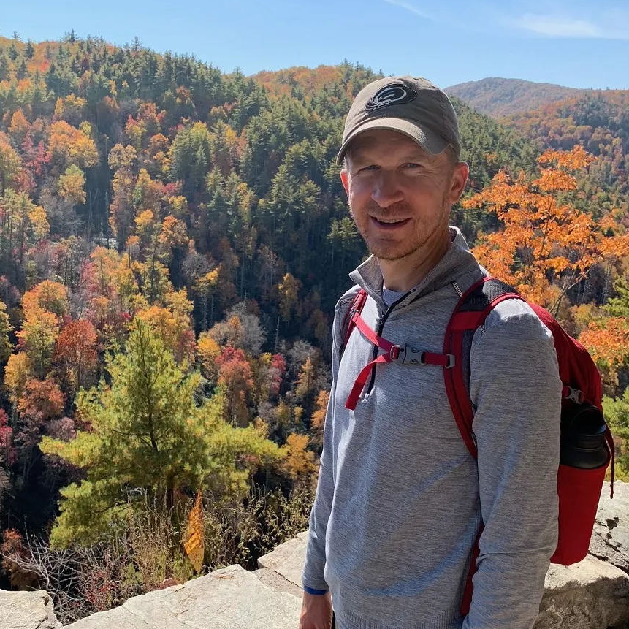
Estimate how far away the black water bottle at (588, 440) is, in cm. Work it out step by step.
Edges: (585, 402), (585, 469)
True size ≈ 11.3 cm
Size in pixels = 469 − 402 = 67 px
Focal length ≈ 600 px
Depth = focal length × true size / size in pixels = 600 × 11.3 / 67 = 101.2 cm
